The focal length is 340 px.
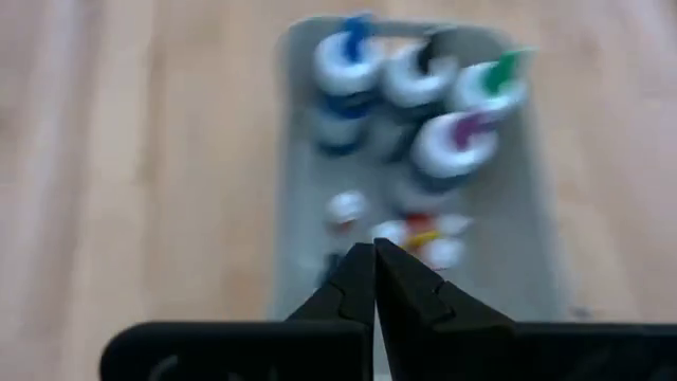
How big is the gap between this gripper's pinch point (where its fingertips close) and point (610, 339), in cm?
7.6

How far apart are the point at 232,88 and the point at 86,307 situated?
18.1 centimetres

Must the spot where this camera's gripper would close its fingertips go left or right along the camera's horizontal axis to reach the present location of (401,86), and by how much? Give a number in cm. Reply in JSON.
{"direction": "right", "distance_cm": 2.0}

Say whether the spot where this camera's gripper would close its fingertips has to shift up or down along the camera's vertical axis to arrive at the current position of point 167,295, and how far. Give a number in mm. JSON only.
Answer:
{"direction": "down", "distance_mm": 48}

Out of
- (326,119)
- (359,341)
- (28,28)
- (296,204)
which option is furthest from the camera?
(28,28)

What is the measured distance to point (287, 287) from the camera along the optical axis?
228 millimetres

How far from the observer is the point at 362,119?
20.4cm

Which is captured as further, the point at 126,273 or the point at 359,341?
the point at 126,273

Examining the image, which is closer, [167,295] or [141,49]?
[167,295]

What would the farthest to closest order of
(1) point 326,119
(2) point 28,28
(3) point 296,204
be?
(2) point 28,28 → (3) point 296,204 → (1) point 326,119

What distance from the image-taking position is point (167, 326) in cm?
3.5

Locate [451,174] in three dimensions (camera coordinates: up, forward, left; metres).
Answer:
(0.009, 0.166, -0.054)

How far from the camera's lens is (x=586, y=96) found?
293mm

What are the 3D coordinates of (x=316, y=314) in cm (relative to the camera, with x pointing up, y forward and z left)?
(-2.2, 6.0, 0.4)

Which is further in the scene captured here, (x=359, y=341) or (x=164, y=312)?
(x=164, y=312)

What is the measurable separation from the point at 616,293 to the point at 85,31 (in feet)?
1.487

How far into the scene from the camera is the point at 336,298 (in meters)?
0.066

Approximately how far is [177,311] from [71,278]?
0.237 ft

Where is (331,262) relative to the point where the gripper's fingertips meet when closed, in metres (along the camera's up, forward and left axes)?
(-0.029, 0.123, 0.016)

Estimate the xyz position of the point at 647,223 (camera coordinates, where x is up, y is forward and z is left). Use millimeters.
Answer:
(-24, 260, -236)

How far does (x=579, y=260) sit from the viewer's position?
0.811ft

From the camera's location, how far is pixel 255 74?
276 mm

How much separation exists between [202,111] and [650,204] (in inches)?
13.95

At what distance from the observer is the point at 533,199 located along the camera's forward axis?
0.218 metres

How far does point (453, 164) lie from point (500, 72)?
4.7 centimetres

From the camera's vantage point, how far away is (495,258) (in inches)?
9.38

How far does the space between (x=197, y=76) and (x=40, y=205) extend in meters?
0.141
